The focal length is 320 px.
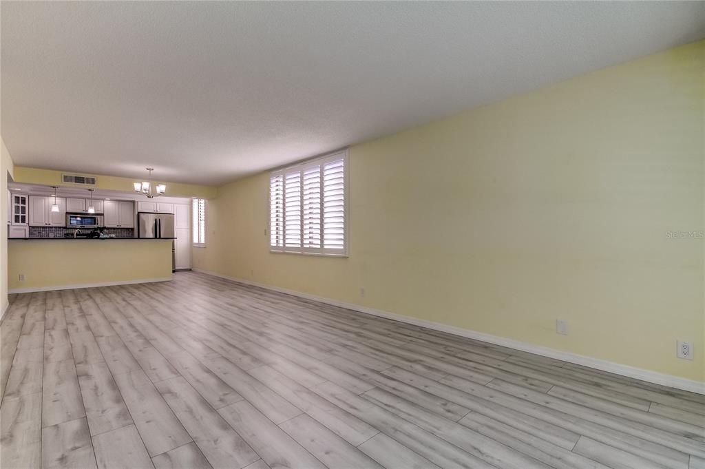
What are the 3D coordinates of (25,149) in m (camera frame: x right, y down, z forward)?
(-5.06, -1.31, 4.96)

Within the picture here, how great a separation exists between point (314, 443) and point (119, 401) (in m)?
1.45

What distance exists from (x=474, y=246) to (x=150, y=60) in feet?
11.5

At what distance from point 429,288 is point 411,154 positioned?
1.75 m

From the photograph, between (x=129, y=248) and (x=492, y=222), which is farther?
(x=129, y=248)

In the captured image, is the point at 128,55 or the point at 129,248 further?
the point at 129,248

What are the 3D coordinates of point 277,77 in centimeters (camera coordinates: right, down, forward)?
(-67, -141, 287)

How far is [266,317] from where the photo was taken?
4.48 metres

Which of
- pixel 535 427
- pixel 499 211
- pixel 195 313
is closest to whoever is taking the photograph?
pixel 535 427

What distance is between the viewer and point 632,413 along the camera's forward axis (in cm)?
207

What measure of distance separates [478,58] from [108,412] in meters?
3.66

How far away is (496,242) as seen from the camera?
11.2 ft

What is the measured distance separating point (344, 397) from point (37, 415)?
193 cm

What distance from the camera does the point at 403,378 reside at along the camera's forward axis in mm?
2564

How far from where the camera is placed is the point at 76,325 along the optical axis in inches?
158

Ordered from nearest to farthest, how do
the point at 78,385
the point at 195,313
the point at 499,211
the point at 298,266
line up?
the point at 78,385, the point at 499,211, the point at 195,313, the point at 298,266

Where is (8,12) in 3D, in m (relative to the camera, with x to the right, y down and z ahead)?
(-2.15, -1.39, 2.00)

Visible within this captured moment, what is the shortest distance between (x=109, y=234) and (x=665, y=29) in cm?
1162

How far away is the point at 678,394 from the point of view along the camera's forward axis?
91.2 inches

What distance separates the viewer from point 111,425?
6.26ft

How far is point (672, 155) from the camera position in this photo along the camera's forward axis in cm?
248

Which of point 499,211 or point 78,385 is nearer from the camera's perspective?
point 78,385

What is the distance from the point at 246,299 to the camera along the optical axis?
5664 mm
